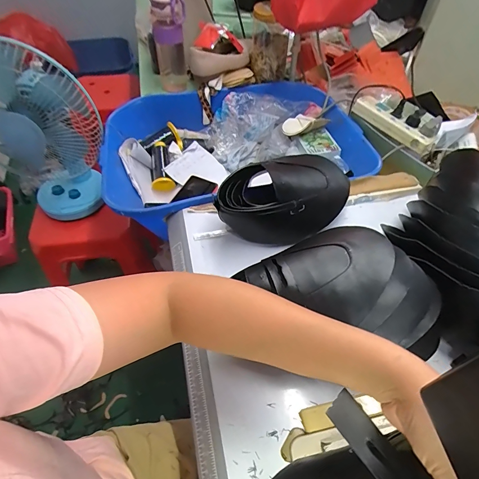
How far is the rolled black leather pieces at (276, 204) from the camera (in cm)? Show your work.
Opposite edges: (218, 216), (349, 185)
Real span ≈ 24.7 cm
Apparent span = √((349 − 218)² + (216 − 185)²) = 135 px
Focal length ≈ 320 px
Distance = focal length × real span ÷ apparent span = 320 × 24.7 ÷ 135 = 58.5 cm
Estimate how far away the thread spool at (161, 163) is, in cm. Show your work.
Opposite edges: (162, 141), (163, 192)
Real span ≈ 14.1 cm
Apparent span = √((163 − 162)² + (192 − 141)²) = 51 px
Distance = focal length × real span ÷ apparent span = 320 × 14.1 ÷ 51 = 88.5 cm
